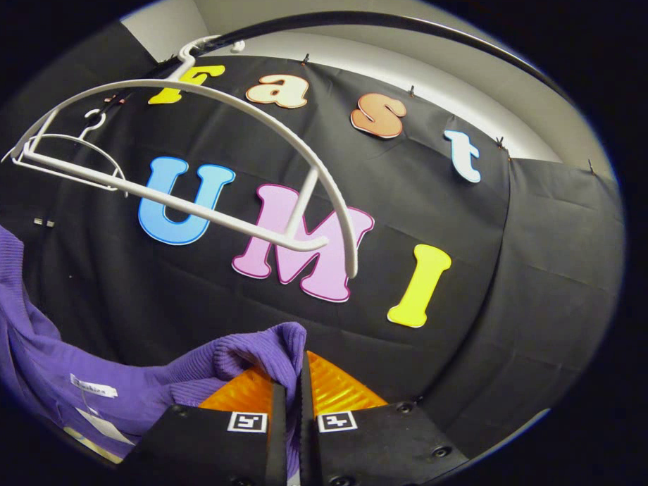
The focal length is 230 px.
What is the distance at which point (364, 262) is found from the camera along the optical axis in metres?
0.626

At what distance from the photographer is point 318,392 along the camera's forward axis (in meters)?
0.082

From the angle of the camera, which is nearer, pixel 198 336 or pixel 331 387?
pixel 331 387

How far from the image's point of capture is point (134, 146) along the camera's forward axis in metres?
0.550

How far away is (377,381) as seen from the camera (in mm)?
599

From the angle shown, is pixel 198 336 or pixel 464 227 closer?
pixel 198 336

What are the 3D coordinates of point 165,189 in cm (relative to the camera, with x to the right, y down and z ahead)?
(-50.6, -20.6, 58.6)

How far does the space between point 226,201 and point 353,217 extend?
376mm

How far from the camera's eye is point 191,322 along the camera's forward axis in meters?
0.573

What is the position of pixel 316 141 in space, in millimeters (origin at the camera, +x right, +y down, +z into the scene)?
(-13, -363, 647)

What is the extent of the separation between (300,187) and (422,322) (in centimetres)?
60.3

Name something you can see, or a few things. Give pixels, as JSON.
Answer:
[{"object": "bare white plastic hanger", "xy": [203, 160]}]

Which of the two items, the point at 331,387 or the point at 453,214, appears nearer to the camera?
the point at 331,387

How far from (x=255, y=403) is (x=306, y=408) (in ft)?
0.073

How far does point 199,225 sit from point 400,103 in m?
0.923

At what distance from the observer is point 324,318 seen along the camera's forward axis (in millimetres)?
608

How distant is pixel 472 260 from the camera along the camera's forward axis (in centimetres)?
67.6

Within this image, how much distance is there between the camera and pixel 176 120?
1.925 feet
